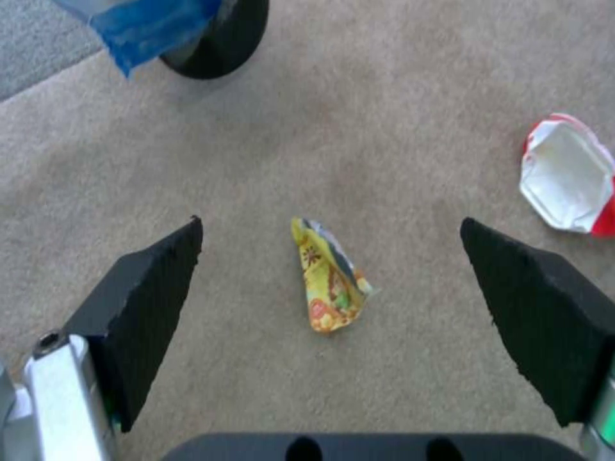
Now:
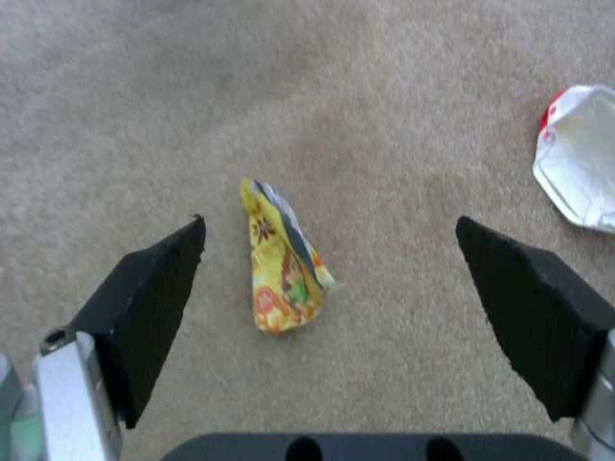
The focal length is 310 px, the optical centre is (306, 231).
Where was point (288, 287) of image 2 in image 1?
[334, 297]
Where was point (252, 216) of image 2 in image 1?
[301, 246]
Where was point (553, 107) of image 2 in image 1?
[531, 136]
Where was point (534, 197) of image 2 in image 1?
[522, 209]
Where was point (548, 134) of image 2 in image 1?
[529, 157]
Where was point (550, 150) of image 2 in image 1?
[532, 170]
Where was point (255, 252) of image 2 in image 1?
[306, 273]
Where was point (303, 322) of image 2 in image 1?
[348, 322]
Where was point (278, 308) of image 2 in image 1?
[328, 313]
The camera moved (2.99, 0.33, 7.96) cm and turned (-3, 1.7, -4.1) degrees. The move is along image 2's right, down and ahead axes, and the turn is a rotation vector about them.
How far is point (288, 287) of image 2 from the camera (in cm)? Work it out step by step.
Same point in image 1: (334, 297)
Lens distortion: small, but non-square pixels can throw off triangulation
Estimated depth ≈ 24.3 cm
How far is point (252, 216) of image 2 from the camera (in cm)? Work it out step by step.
Same point in image 1: (301, 246)
Lens distortion: small
Without the rotation = (301, 246) rotated by (3, -1.7, 4.1) degrees = (291, 229)
Shift in x = 291 − 252 = 39 px
Pixels from centre = 291 − 306 = -15 px
Depth = (focal length × move right − pixels from centre × move ahead) ÷ shift = (310 × 2.99 − (-15) × 7.96) ÷ 39 = (926.9 − (-119.4)) ÷ 39 = 1046.3 ÷ 39 = 26.8 cm
